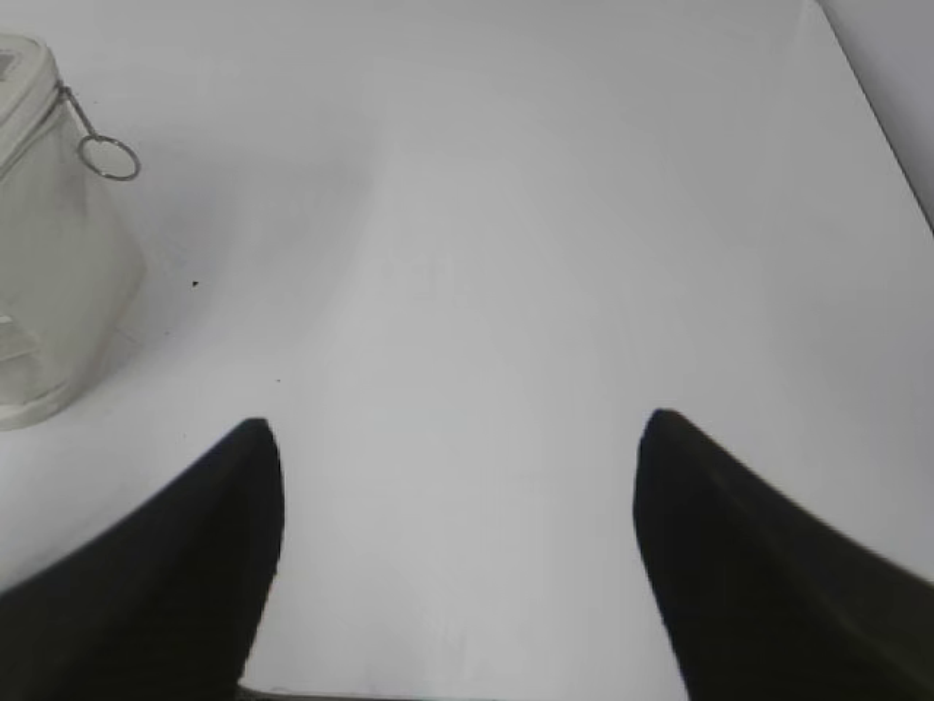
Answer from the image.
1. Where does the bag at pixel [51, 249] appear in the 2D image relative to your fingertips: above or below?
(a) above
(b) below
a
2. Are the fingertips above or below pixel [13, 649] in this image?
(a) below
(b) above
b
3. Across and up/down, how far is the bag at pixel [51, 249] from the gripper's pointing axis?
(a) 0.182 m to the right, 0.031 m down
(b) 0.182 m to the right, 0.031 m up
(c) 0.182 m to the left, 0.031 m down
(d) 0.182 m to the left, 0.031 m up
c
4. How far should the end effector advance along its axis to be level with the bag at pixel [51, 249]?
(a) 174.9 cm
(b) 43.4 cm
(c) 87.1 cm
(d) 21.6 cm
d
